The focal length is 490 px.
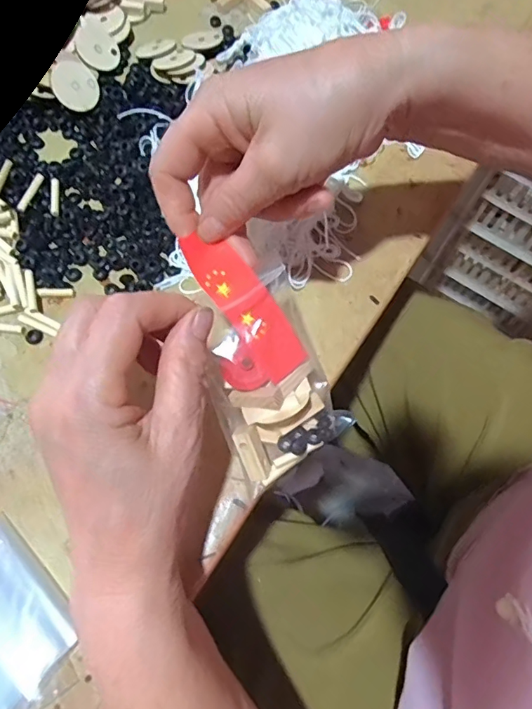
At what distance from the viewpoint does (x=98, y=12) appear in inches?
16.26

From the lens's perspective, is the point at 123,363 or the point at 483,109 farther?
the point at 483,109

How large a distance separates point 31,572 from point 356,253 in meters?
0.276

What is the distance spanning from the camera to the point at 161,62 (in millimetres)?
390

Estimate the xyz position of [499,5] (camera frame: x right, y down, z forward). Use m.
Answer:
(0.202, -0.302, 0.428)

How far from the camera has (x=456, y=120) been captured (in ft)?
0.760

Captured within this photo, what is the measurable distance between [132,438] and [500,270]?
1.926 feet

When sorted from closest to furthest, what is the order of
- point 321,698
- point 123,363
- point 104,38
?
1. point 123,363
2. point 321,698
3. point 104,38

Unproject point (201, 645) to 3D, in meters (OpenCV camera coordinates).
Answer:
(-0.031, 0.138, 0.235)

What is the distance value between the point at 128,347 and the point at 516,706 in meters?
0.243

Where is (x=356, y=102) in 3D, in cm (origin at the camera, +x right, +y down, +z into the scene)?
(3.8, -10.6, 20.9)

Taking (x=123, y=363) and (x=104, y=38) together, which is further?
(x=104, y=38)

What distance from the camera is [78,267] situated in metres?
0.339

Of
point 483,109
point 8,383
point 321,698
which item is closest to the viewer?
point 483,109

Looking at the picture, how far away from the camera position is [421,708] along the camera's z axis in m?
0.312

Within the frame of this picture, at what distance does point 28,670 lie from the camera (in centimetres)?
24.9

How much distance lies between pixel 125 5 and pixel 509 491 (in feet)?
1.662

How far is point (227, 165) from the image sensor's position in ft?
0.824

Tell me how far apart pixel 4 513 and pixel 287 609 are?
0.217 m

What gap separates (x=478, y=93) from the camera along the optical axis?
22.0cm

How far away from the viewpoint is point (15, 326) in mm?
323

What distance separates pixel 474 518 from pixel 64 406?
1.075 ft

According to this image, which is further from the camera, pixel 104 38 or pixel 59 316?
pixel 104 38
